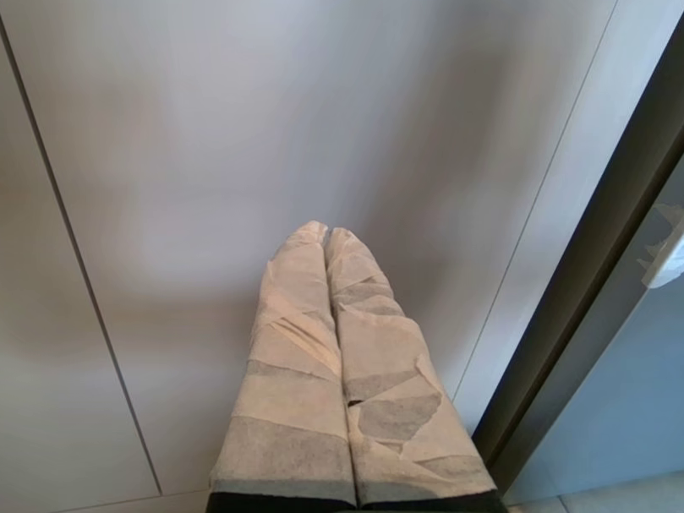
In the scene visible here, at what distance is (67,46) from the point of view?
14.23 inches

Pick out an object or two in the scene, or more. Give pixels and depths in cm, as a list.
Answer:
- smooth cabinet door (241, 135): 44.8 cm

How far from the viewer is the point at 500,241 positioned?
63.2 centimetres

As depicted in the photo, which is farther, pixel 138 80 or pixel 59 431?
pixel 59 431

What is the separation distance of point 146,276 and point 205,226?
83 mm

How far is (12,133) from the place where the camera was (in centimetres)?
38.8

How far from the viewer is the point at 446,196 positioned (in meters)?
0.560

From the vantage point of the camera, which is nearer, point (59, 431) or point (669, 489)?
point (59, 431)

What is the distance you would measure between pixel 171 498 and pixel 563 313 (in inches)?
25.70

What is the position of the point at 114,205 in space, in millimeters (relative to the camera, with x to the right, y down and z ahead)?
(-195, -44, 458)

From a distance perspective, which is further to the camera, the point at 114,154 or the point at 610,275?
the point at 610,275

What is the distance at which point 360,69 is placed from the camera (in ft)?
1.446

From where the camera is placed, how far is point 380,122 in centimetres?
48.0

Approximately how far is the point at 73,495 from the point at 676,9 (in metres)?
0.919

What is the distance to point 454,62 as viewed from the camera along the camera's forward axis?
0.460 meters

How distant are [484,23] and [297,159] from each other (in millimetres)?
177

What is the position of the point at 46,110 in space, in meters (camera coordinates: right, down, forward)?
(-0.216, -0.107, 0.385)

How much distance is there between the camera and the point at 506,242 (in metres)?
0.636
